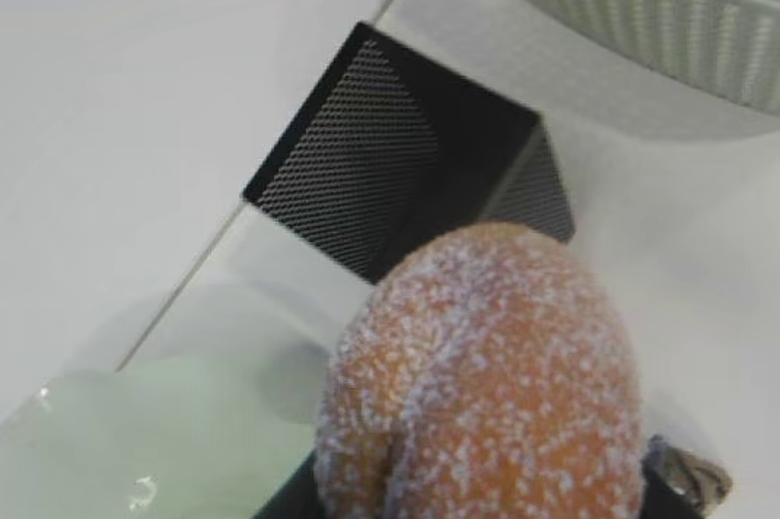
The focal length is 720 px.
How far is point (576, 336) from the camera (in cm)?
9.3
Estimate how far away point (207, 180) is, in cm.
36.7
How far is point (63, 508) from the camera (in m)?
0.321
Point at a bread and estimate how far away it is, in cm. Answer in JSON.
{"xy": [478, 448], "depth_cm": 8.1}
